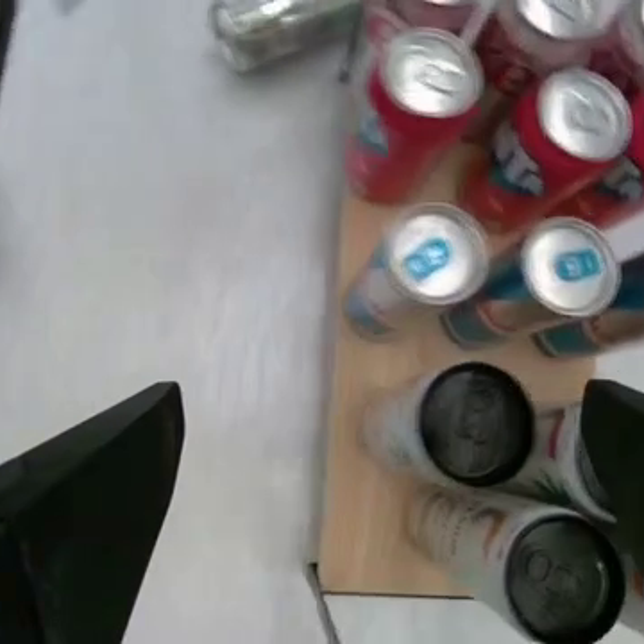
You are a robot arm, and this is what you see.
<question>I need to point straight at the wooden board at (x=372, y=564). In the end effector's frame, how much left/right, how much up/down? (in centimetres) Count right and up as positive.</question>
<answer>2.0, -22.2</answer>
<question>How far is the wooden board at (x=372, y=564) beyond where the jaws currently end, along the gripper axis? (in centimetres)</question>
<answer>20.0</answer>
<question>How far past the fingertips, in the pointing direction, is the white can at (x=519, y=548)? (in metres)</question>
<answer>0.098</answer>
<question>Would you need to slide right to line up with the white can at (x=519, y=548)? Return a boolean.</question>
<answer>true</answer>
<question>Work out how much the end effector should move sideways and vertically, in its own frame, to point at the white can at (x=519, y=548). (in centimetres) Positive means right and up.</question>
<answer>7.1, -11.8</answer>
